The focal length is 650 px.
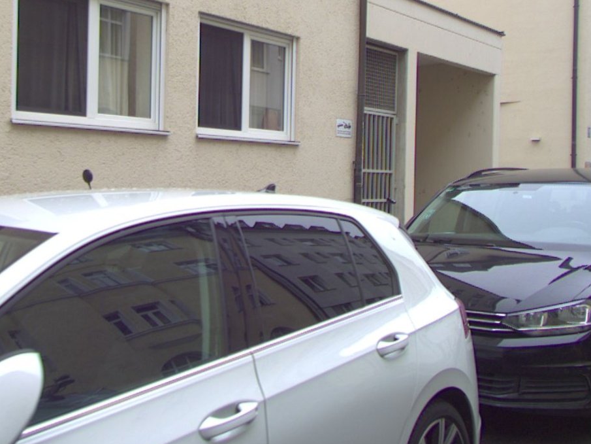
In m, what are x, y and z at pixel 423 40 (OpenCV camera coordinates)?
(2.02, -2.85, 11.01)

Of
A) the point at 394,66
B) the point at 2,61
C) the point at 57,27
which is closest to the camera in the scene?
the point at 2,61

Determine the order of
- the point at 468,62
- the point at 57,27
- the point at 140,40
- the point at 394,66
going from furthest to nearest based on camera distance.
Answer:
the point at 468,62
the point at 394,66
the point at 140,40
the point at 57,27

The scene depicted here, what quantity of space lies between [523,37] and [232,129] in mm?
13413

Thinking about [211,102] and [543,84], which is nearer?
[211,102]

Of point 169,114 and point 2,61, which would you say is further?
point 169,114

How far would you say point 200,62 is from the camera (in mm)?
7312

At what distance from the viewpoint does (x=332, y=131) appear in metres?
9.10

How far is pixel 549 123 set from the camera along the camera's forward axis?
60.6ft

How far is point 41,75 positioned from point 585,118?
1563cm

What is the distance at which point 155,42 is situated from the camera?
665 centimetres

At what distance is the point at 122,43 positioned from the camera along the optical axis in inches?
267

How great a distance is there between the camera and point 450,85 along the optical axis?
1402cm

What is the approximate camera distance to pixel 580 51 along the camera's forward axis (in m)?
17.9

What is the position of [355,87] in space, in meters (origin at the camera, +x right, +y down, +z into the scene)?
(0.82, -1.83, 9.44)

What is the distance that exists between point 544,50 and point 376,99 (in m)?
9.29

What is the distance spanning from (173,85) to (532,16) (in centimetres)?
1443

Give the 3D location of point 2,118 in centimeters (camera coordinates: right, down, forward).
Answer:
(-249, -85, 516)

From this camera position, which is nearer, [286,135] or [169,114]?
[169,114]

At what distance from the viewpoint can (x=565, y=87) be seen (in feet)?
59.7

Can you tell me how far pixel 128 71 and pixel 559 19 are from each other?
14539 millimetres

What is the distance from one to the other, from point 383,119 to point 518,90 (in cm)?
958

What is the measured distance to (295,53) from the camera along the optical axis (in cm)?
842
